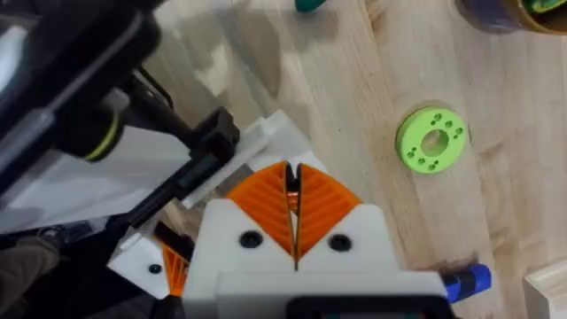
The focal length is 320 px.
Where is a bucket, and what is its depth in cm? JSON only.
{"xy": [497, 16], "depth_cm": 33.6}
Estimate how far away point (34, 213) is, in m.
0.164
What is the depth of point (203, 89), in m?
0.375
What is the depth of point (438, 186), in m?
0.464
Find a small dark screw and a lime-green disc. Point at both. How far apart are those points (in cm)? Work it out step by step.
Small dark screw: at (251, 239), depth: about 11.5 cm
Lime-green disc: at (431, 132), depth: about 42.9 cm
Difference in the image plane: about 21.2 cm
Depth difference = 42.9 - 11.5 = 31.4 cm
Distance = sqrt(difference in the image plane^2 + depth difference^2) = sqrt(21.2^2 + 31.4^2) = 37.9 cm
